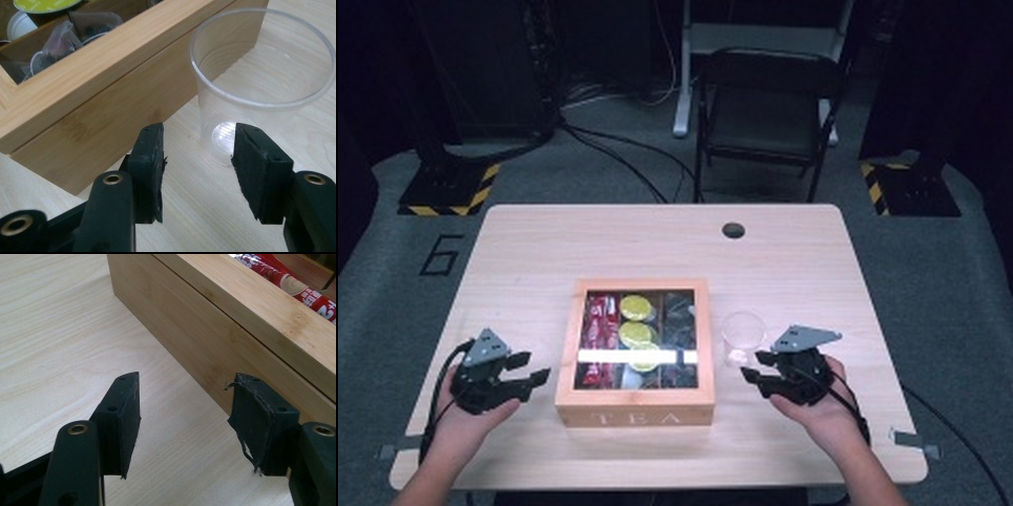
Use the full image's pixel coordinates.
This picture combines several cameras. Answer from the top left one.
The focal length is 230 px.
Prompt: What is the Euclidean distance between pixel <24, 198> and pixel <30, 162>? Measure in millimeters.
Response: About 74 millimeters

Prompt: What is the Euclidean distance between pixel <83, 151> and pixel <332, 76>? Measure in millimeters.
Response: About 143 millimeters

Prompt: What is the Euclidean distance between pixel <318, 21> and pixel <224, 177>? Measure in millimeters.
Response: About 231 millimeters

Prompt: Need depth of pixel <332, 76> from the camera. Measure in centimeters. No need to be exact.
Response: About 10 centimeters

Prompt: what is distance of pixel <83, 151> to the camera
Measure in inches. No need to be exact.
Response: About 6 inches

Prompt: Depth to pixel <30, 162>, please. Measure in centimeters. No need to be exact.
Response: About 12 centimeters

